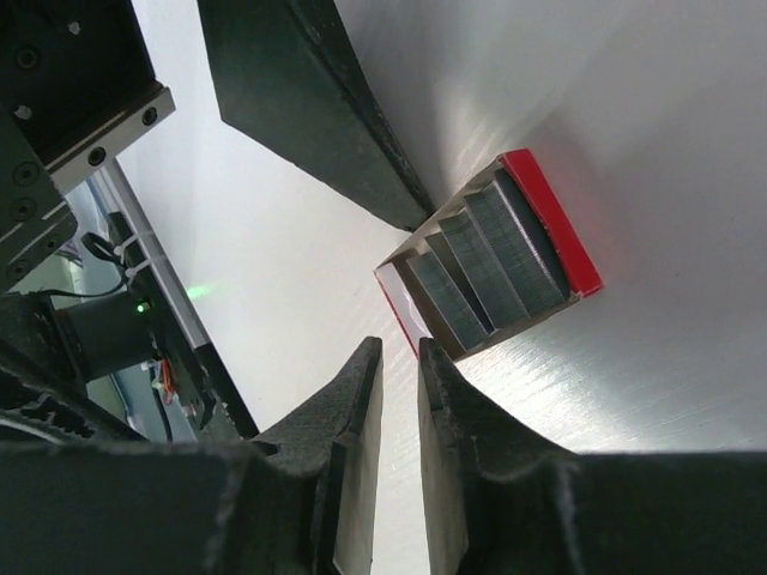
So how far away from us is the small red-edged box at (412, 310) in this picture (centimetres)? The depth is 16.2 cm.
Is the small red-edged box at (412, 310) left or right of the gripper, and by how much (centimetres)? Maybe 0.4 cm right.
